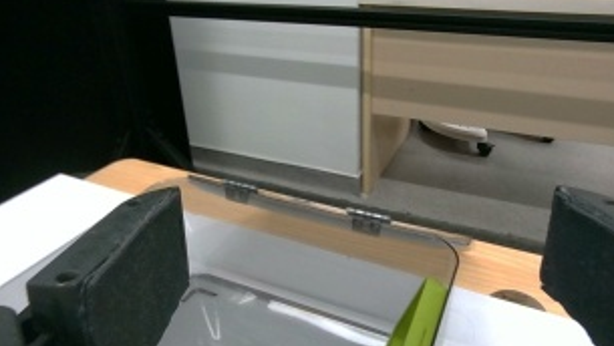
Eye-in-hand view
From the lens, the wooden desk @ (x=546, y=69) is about 1154 millimetres away.
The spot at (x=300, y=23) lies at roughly 1073 millimetres from the camera.
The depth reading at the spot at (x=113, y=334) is 70 millimetres.
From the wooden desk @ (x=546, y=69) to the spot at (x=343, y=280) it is 1063 millimetres.
